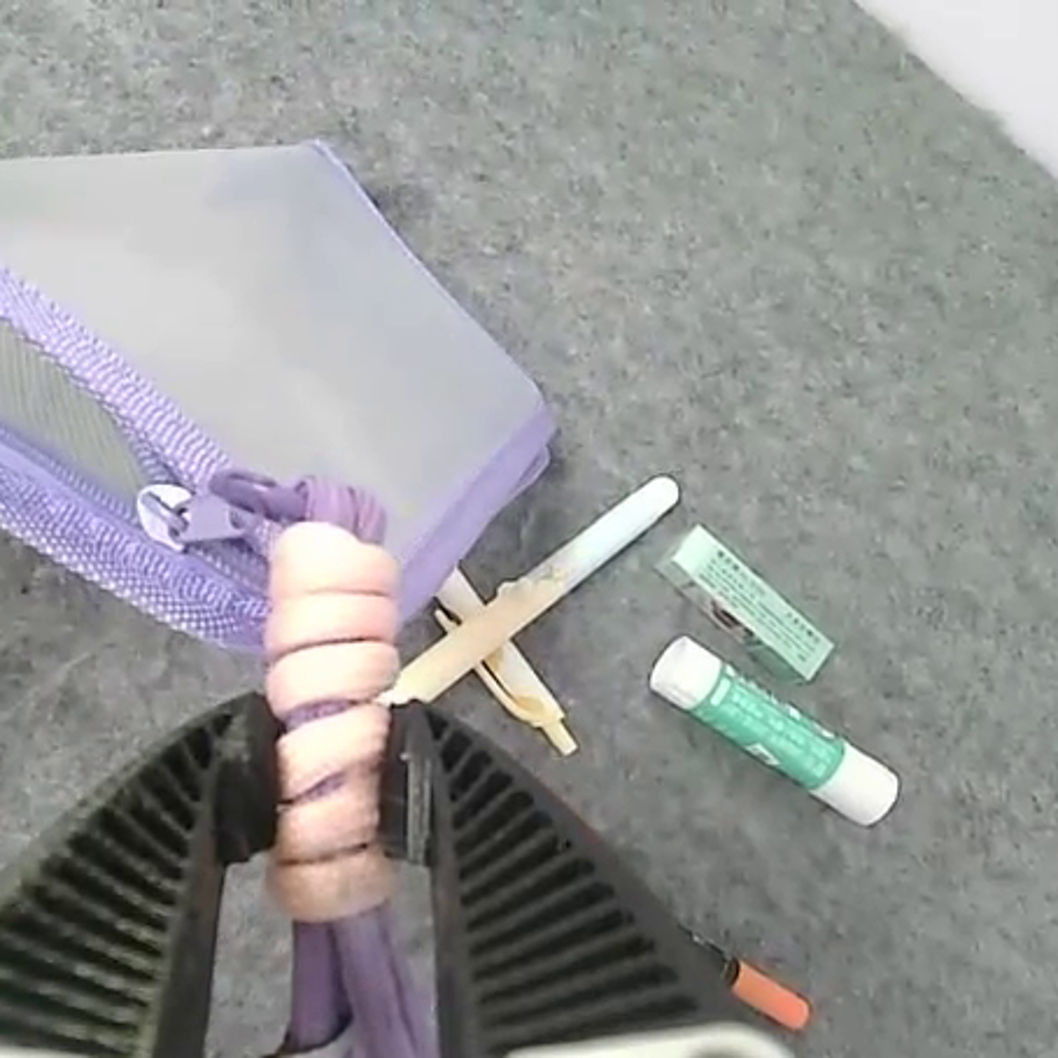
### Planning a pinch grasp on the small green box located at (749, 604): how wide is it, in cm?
1.9

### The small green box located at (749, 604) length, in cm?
6.0

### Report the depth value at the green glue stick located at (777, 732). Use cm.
32.3

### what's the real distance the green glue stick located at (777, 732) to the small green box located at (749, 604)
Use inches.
1.6

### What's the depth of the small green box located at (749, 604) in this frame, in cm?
33.7

